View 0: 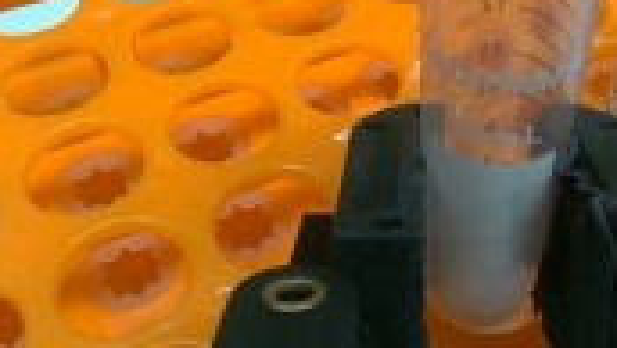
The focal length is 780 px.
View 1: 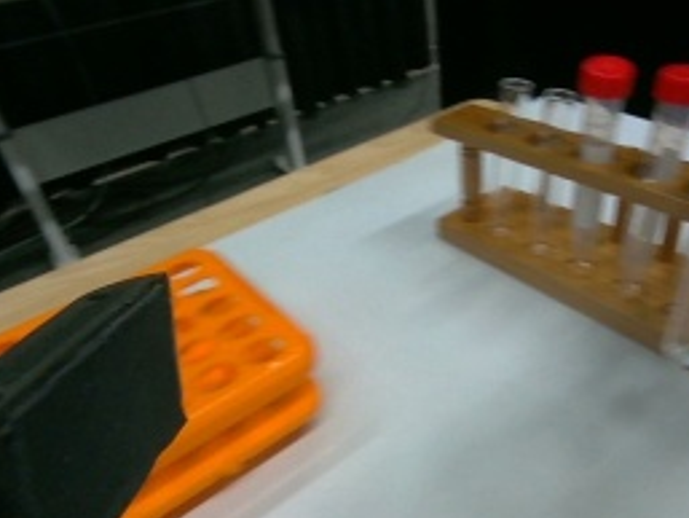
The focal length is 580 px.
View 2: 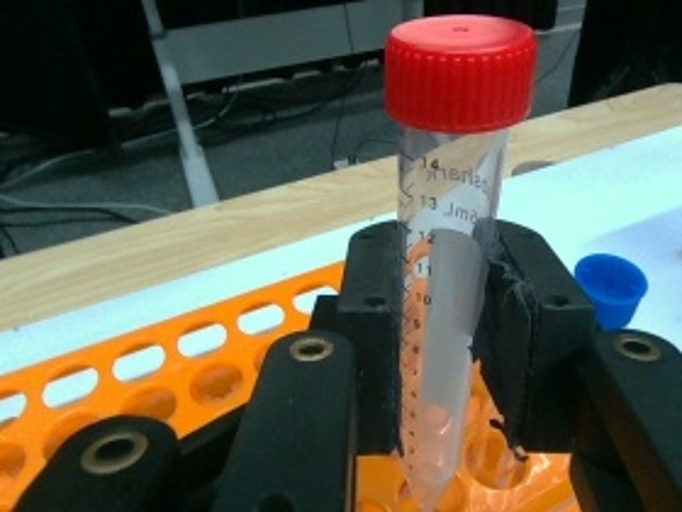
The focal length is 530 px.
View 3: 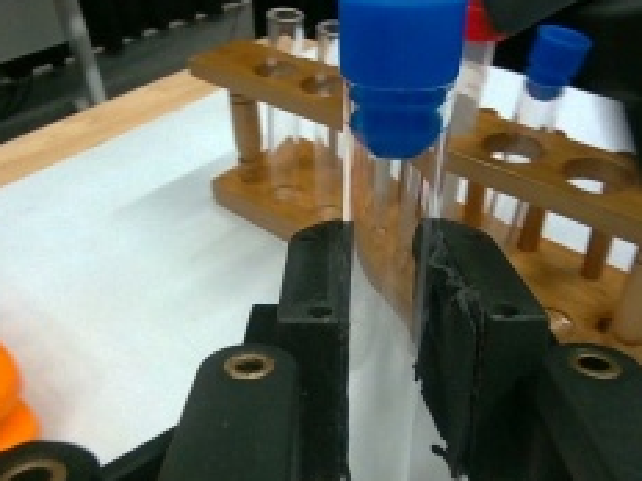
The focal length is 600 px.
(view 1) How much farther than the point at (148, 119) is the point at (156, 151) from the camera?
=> Compared with the point at (148, 119), the point at (156, 151) is farther from the lens by 48.2 centimetres.
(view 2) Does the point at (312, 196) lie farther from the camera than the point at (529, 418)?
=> Yes.
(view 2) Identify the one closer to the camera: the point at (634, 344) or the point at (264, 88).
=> Looking at the point at (634, 344) and the point at (264, 88), the camera sits closer to the point at (634, 344).
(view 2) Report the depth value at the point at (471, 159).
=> The distance between the camera and the point at (471, 159) comes out to 6.5 centimetres.
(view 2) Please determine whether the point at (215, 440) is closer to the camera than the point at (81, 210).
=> Yes.
